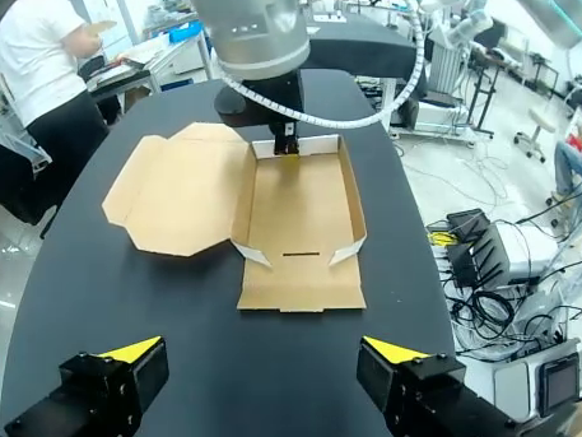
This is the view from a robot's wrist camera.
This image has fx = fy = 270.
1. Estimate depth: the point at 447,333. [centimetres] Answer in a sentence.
I'd estimate 25.3 centimetres.
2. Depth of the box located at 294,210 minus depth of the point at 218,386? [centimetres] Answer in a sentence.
The gap is 14.3 centimetres.
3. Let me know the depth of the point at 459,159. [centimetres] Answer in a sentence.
The camera is 157.0 centimetres from the point at 459,159.
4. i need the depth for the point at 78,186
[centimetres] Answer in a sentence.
The depth is 48.2 centimetres.
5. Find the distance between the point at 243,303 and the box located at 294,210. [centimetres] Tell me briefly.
~14.8 centimetres
